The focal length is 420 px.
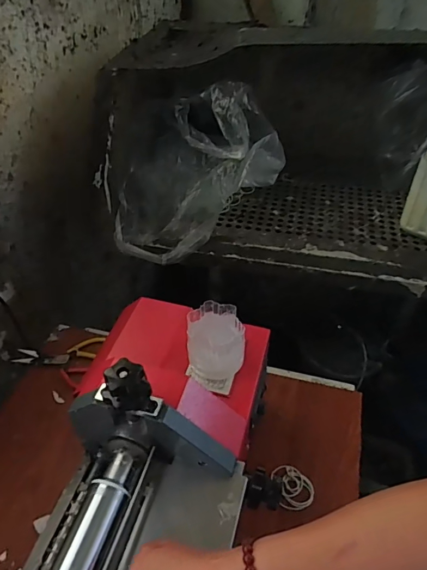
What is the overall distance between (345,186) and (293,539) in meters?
0.944

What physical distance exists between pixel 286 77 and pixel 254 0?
65.1 cm

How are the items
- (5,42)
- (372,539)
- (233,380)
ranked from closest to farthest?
1. (372,539)
2. (233,380)
3. (5,42)

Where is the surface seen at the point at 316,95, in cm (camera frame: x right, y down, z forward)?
(26.4, -48.7, 108.8)

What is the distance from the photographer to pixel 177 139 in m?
0.957

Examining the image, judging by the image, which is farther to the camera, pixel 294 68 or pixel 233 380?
pixel 294 68

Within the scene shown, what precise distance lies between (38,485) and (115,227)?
1.571 ft

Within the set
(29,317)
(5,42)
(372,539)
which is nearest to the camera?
(372,539)

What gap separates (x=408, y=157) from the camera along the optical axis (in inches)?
36.89

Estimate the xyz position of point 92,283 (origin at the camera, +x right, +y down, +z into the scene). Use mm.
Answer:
(-354, -6, 1242)

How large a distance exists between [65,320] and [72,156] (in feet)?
1.369

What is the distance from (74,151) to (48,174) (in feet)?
0.414

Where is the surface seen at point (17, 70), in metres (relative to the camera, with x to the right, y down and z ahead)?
(-0.372, -0.407, 0.805)

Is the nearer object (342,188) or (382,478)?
(342,188)

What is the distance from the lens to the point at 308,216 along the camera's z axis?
3.289ft

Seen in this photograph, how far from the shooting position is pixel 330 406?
69.5 centimetres

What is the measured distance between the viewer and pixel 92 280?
123.6 centimetres

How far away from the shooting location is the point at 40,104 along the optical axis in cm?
88.7

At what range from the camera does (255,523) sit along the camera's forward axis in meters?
0.627

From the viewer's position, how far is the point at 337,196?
3.513 feet

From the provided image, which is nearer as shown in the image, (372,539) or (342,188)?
(372,539)

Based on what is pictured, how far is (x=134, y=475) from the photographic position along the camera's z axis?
44.3cm

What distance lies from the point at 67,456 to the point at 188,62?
2.544 feet
